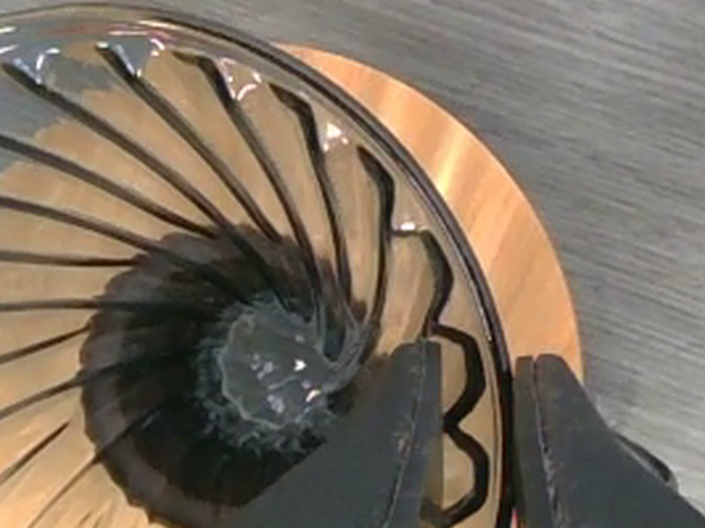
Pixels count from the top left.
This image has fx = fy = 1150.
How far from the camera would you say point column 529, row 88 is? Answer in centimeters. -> Roughly 29.6 cm.
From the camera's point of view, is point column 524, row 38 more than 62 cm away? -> No.
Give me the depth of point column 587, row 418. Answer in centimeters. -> Roughly 11.5 cm.
